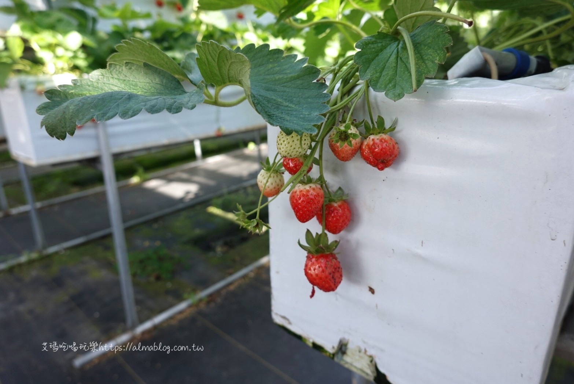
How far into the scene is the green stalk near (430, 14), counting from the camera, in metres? I'd say 0.288 metres.
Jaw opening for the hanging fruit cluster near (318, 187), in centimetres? 7.9 centimetres, roughly.
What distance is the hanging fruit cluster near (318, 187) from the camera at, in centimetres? I'd estimate 33.3 centimetres.
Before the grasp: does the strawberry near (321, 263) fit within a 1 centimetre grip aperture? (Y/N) N
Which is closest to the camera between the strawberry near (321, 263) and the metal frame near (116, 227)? The strawberry sits closer.
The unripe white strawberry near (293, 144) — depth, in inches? Around 12.3 inches.
